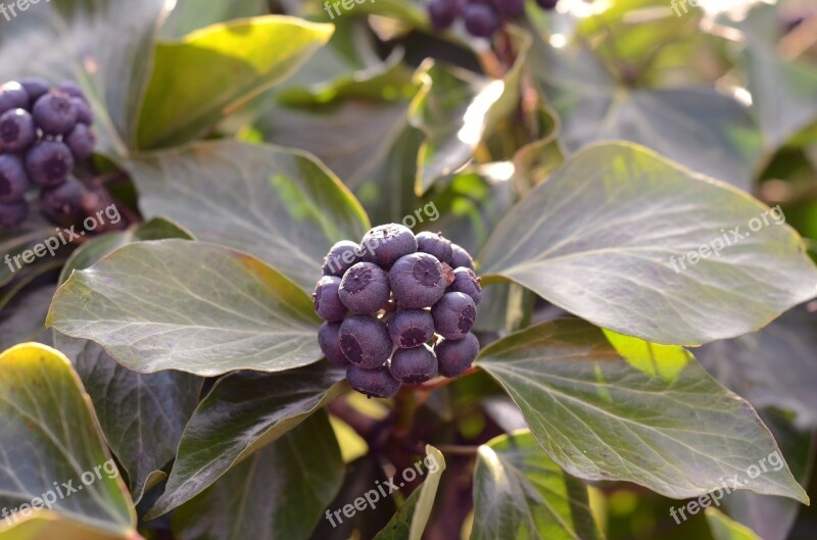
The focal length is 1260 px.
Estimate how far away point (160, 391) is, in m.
0.241
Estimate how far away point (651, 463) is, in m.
0.226
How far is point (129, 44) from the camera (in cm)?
29.9
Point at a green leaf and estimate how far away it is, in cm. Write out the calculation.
Location: (634, 411)
Endpoints: (484, 350), (806, 497)
Apparent span = √((806 − 484)² + (497 − 350)²) = 354 px
True span ≈ 6.6 cm
Depth = focal length × true span / apparent span = 1260 × 6.6 / 354 = 23.5 cm
